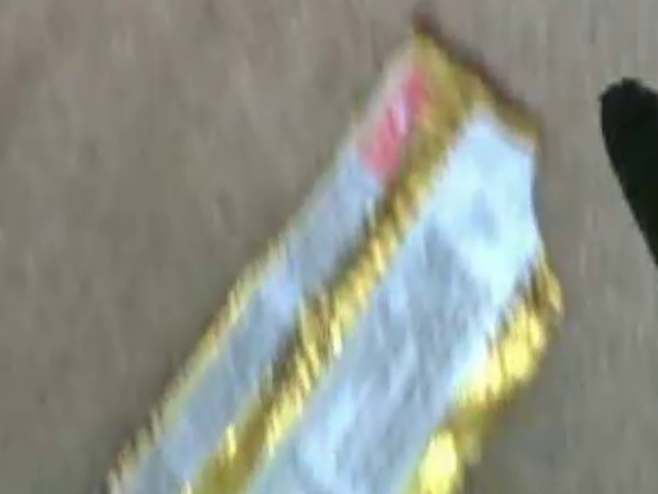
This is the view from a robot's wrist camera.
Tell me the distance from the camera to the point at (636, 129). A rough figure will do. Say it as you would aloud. five inches
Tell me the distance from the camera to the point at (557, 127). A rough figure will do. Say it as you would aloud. eleven inches
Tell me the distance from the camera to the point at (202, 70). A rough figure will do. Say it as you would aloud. ten inches
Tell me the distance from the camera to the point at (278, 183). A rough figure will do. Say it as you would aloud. ten inches
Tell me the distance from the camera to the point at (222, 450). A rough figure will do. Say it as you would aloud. nine inches
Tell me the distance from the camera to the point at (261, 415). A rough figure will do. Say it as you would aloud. nine inches
